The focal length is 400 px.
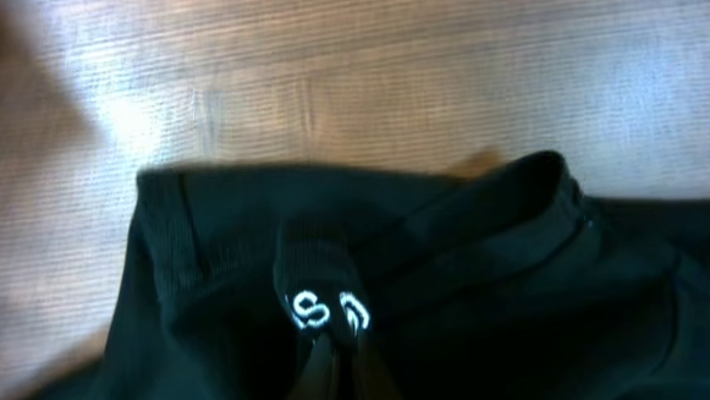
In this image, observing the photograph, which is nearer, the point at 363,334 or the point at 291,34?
the point at 363,334

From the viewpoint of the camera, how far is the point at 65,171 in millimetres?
139

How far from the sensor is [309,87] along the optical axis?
0.464 feet

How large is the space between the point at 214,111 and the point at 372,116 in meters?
0.056

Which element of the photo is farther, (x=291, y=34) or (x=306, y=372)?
(x=291, y=34)

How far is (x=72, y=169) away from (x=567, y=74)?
18.4 cm

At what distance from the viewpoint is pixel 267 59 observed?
0.451 ft

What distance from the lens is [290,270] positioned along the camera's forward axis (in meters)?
0.103

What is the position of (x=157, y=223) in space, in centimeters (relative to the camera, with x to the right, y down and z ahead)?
(-7.0, 0.8, 13.8)

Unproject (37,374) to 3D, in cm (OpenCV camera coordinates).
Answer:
(-12.8, 7.0, 15.5)

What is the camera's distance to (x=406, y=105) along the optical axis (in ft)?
0.480

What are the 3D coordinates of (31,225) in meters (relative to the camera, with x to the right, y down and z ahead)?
(-0.118, 0.009, 0.142)

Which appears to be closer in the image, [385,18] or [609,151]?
[385,18]

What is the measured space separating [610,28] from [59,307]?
0.768ft

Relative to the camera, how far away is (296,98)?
0.142 meters

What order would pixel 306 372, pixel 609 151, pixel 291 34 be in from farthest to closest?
1. pixel 609 151
2. pixel 291 34
3. pixel 306 372

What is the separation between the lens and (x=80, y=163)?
139 millimetres

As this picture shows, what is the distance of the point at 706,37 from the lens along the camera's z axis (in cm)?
15.2

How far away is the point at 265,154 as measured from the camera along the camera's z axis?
0.145m

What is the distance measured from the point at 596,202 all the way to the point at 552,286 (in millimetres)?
39

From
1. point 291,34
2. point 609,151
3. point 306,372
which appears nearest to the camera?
point 306,372

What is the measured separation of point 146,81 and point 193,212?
48mm
